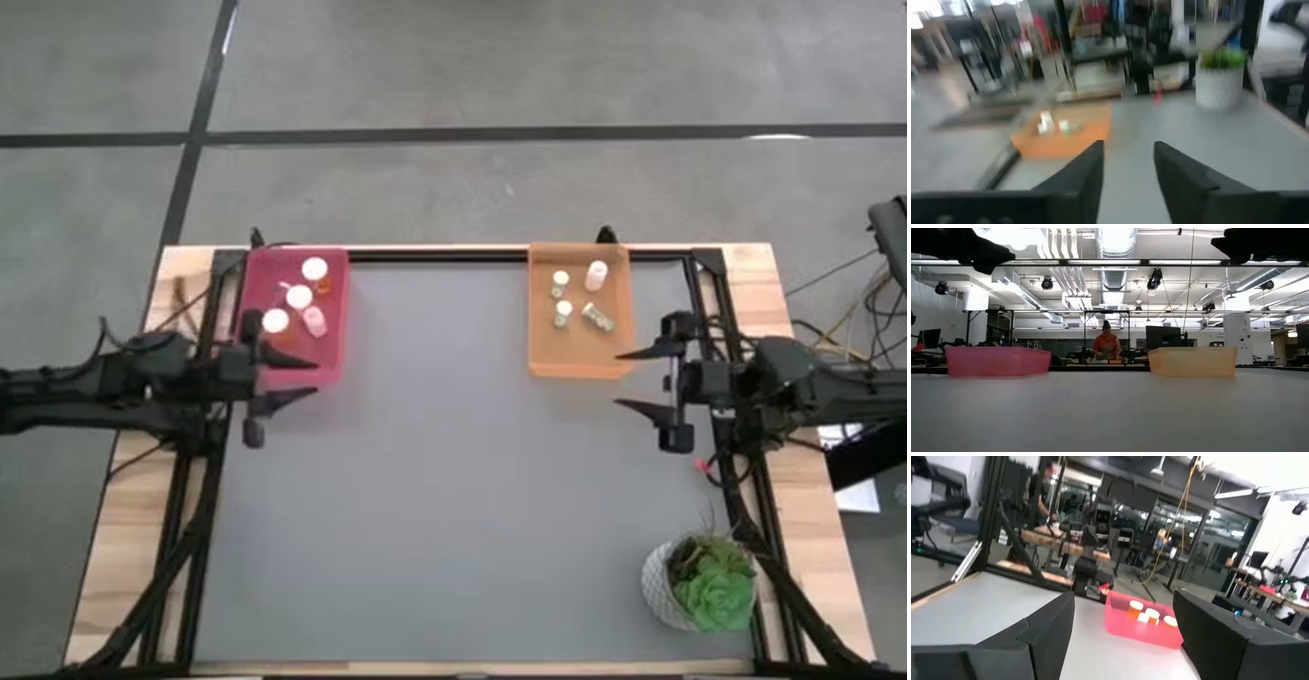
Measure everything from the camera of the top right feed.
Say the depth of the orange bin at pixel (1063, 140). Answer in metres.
0.478 metres.
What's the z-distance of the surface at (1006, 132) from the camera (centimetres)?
215.7 centimetres.
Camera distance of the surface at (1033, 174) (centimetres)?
43.8 centimetres.
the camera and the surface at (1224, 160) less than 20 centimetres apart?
Nope.
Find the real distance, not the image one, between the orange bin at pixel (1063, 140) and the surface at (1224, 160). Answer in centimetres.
34.6 centimetres.
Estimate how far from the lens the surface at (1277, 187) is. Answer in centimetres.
32.6 centimetres.
